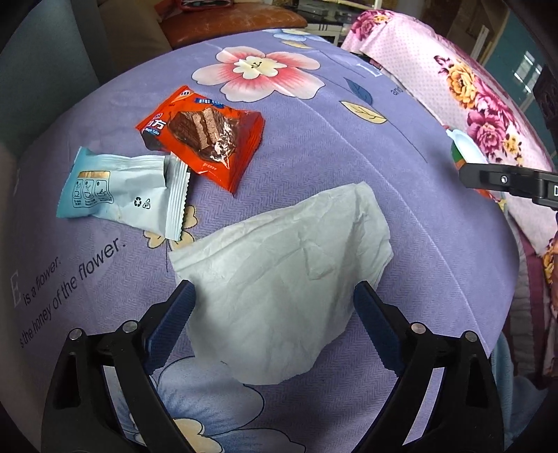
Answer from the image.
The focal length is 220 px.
[request] Estimate how far from the lens the crumpled white tissue near (x=289, y=289) is.
[reply] 11.0 cm
[request] Please report the distance between the lens and point (x=318, y=266).
[reply] 11.3 cm
[request] How far is the orange wafer wrapper near (x=206, y=139) from me, looking through this camera?
[reply] 13.2 cm
[request] Checking: how far is the crumpled white tissue near (x=289, y=289) from the pale blue wrapper near (x=119, y=187)?
[reply] 12.8 cm
